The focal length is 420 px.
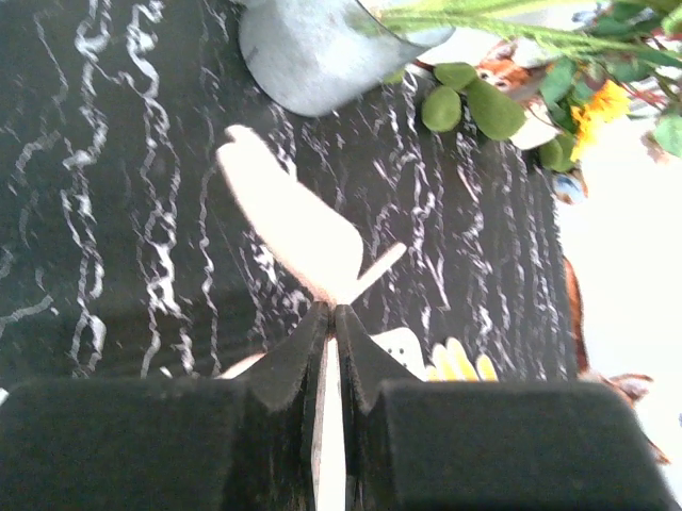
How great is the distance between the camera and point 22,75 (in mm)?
318

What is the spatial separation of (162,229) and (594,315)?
2.580 feet

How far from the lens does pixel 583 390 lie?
0.110 feet

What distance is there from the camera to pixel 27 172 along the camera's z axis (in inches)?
12.24

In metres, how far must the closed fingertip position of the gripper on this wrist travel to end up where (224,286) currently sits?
0.258

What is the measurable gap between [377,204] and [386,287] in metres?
0.102

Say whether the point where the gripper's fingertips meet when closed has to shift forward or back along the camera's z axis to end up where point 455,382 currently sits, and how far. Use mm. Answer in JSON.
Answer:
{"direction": "back", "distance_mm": 115}

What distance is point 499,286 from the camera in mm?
639

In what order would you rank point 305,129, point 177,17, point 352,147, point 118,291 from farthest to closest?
point 352,147 > point 305,129 > point 177,17 > point 118,291

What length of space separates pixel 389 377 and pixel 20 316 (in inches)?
12.55

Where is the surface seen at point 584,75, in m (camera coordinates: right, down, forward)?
(0.227, -0.167, 0.373)

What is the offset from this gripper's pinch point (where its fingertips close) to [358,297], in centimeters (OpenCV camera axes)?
(3.0, 2.5, 32.8)

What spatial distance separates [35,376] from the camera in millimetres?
297

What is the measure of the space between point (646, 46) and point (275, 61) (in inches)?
12.42

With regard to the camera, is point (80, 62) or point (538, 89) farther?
point (538, 89)

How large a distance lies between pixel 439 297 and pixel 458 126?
274 millimetres

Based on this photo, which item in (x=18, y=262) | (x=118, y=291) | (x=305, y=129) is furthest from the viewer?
(x=305, y=129)

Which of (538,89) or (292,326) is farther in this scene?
(538,89)

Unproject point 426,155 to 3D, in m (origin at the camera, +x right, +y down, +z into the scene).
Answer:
(0.131, -0.144, 0.583)

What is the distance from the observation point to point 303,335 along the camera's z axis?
109 mm

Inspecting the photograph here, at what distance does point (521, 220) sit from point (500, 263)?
107 mm

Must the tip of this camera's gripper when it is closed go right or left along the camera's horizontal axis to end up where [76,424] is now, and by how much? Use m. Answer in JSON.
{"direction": "left", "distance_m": 0.019}

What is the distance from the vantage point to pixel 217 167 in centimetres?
40.0

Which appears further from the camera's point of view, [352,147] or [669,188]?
[669,188]

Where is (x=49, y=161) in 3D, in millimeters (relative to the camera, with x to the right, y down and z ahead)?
(-220, -76, 320)

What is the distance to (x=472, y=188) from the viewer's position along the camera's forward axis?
25.00 inches

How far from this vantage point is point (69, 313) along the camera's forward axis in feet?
1.031
